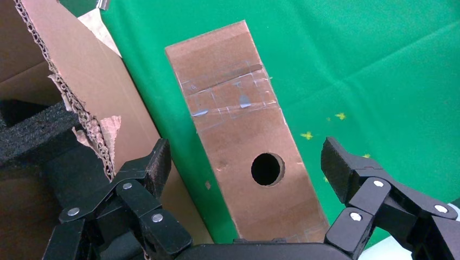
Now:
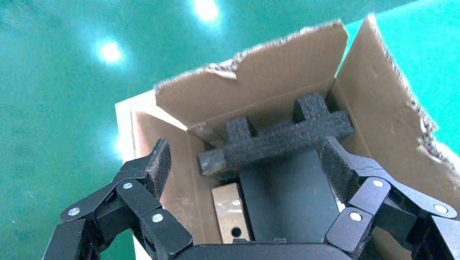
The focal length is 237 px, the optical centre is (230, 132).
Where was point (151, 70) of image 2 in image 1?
out of view
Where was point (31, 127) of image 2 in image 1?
out of view
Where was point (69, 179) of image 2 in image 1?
out of view
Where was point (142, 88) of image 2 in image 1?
out of view
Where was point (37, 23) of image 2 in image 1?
out of view
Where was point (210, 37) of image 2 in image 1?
out of view
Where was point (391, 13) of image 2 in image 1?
out of view
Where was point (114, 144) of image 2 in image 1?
out of view
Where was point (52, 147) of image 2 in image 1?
out of view
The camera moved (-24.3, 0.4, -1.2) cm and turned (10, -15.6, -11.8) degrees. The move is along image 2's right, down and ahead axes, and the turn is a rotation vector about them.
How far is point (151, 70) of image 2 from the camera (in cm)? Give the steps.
In image 1: out of view, so can't triangulate
Depth ≈ 50.8 cm
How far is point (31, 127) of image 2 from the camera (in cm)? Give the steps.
In image 1: out of view, so can't triangulate
Depth ≈ 55.3 cm
